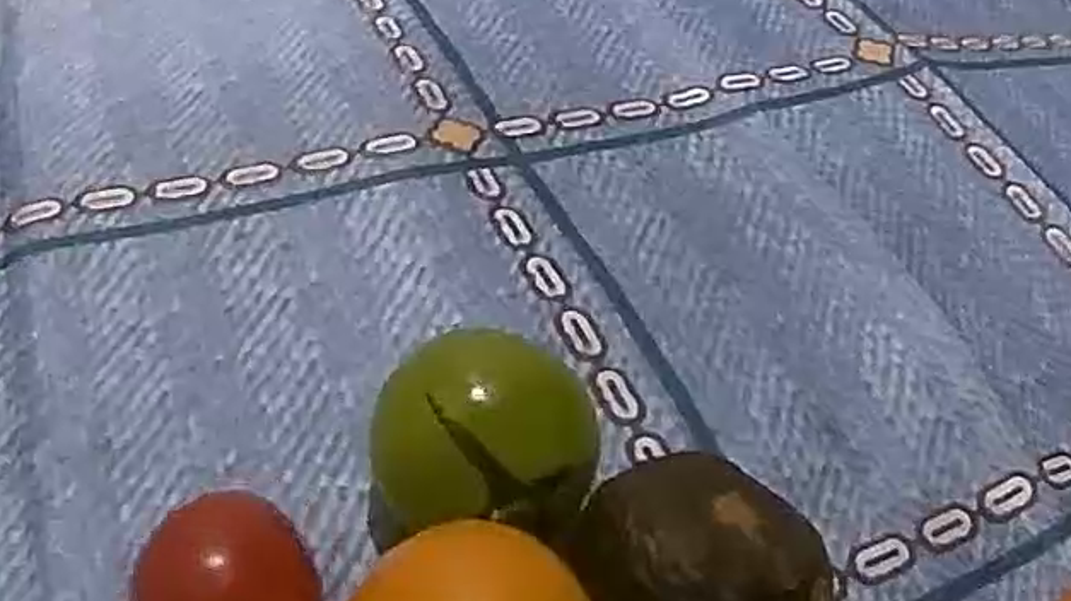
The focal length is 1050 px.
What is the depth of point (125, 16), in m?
0.27
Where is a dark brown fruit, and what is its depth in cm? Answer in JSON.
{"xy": [704, 572], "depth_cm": 13.5}
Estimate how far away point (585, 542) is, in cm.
14.4
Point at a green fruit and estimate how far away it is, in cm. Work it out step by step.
Position in the image: (482, 427)
Edges: (368, 445), (594, 411)
Size in pixels = sqrt((594 - 368)^2 + (445 - 411)^2) = 229 px
Real size: about 3.3 cm
Depth = focal length * real size / size in pixels = 1050 * 3.3 / 229 = 15.1 cm
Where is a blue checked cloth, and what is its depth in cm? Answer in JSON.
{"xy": [163, 103], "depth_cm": 24.0}
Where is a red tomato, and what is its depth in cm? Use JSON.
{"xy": [226, 598], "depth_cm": 13.2}
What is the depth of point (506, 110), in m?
0.25
